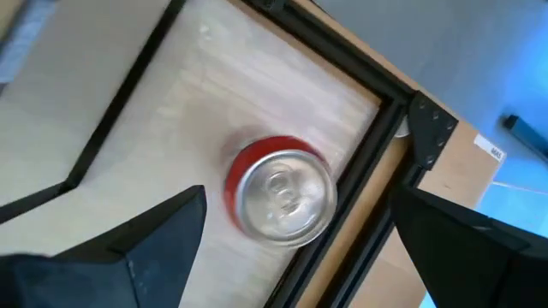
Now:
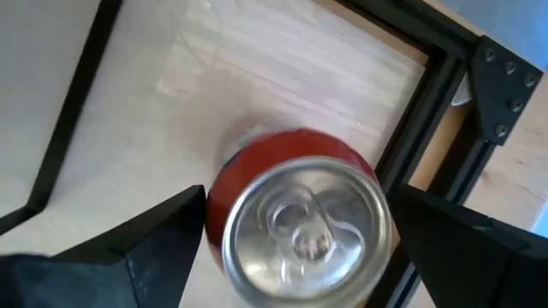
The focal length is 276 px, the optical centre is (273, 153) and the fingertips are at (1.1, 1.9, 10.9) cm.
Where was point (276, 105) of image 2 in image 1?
[266, 127]
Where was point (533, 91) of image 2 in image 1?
[452, 133]
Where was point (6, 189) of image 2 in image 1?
[50, 166]
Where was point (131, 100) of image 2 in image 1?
[156, 108]
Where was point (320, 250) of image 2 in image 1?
[293, 204]
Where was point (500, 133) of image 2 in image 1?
[429, 160]
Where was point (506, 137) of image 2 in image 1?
[433, 164]
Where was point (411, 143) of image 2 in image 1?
[365, 162]
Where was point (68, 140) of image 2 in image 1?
[106, 133]
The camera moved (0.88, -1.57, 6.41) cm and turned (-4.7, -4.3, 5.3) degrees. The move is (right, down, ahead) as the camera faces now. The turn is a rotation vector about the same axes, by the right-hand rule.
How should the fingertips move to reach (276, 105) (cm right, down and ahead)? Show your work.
In image 1: (266, 127)
Lens distortion: small
With the camera's turn undone = (266, 127) rotated by (4.7, 4.3, -5.3) degrees = (283, 104)
Shift in x = 283 - 276 = 7 px, too small to triangulate
Depth ≈ 19.9 cm
Right of the camera = (x - centre x) × depth / focal length = (276 - 273) × 19.9 / 276 = 0.2 cm
Down from the camera = (y - centre y) × depth / focal length = (105 - 153) × 19.9 / 276 = -3.5 cm
From the fingertips = (right, down, depth) - fingertips = (0.2, -3.5, 19.9) - (1.1, 1.9, 10.9) = (-0.9, -5.4, 9.0) cm
Between the fingers? no
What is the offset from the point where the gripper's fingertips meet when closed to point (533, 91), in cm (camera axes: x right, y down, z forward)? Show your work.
In image 1: (452, 133)
Lens distortion: small
With the camera's turn undone = (452, 133) rotated by (4.7, 4.3, -5.3) degrees = (482, 90)
Shift in x = 482 - 533 = -51 px
Pixels from centre = 482 - 273 = 209 px
Depth = (focal length × move right - pixels from centre × move ahead) / shift = (276 × 0.88 - 209 × 6.41) / (-51) = (242.88 - 1339.69) / (-51) = -1096.81 / (-51) = 21.5 cm
Right of the camera ≈ 20.5 cm
Down from the camera ≈ -5.0 cm
From the fingertips = (right, down, depth) - fingertips = (20.5, -5.0, 21.5) - (1.1, 1.9, 10.9) = (19.4, -6.9, 10.6) cm
Between the fingers? no
